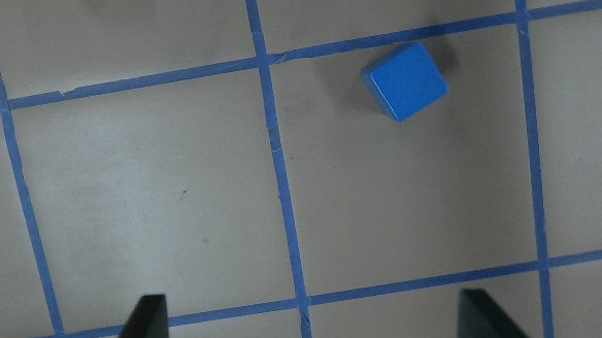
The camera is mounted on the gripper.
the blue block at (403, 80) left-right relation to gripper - right
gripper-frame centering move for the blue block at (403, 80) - right 9.3 cm, up 7.2 cm
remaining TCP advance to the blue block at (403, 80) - 24.1 cm
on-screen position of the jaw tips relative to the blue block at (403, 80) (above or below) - below
